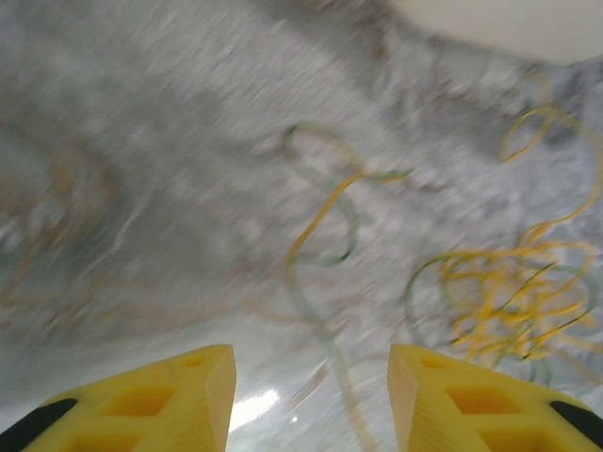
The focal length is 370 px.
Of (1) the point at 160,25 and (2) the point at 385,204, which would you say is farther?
(2) the point at 385,204

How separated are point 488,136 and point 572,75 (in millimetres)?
151

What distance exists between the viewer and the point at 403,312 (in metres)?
0.191

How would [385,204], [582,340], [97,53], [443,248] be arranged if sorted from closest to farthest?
[97,53], [385,204], [443,248], [582,340]

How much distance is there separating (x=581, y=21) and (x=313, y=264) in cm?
19.6

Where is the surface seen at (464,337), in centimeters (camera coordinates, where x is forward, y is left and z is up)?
(21.7, -9.3, -6.6)

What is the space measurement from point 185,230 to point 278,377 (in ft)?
0.231

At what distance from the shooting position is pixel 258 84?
152 mm

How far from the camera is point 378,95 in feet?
0.620

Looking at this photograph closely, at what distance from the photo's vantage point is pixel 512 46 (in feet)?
0.753

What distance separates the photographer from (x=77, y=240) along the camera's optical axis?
11.5 cm

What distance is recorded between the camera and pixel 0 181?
106mm

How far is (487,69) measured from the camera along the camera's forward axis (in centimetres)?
24.5

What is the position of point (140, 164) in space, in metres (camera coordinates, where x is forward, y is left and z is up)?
(0.126, 0.057, 0.021)

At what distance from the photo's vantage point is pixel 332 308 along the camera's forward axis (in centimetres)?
16.7

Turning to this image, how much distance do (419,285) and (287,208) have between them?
8.9 cm

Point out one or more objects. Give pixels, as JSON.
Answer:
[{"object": "loose strand", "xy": [326, 212]}]

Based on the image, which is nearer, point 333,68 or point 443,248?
point 333,68
